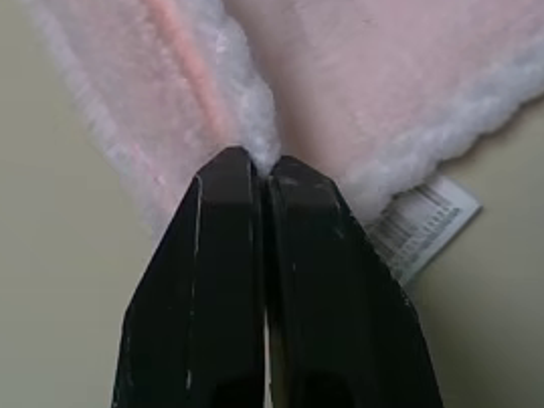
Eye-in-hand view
Looking at this photo, what's the depth of the white tag at (423,223)? Answer in mm. Use a full sentence.
The camera's distance to the white tag at (423,223) comes out to 150 mm.
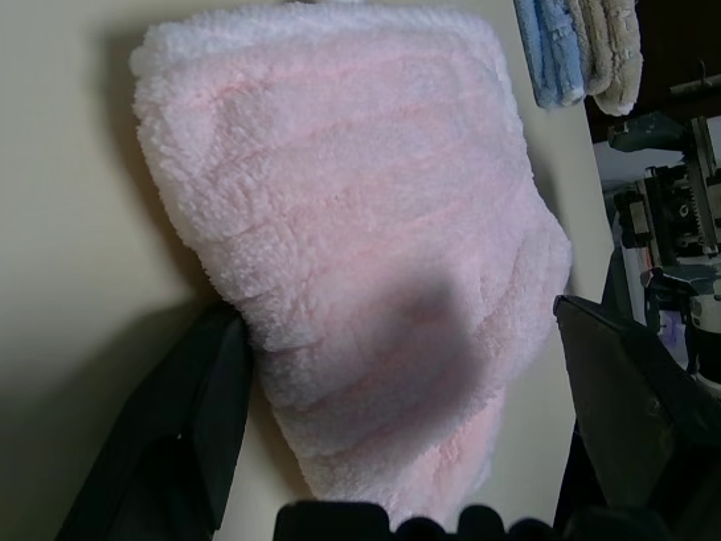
Looking at this photo, what's the depth of the pink cloth at (347,228)? Answer in mm. Use a full sentence.
The camera's distance to the pink cloth at (347,228) comes out to 118 mm.
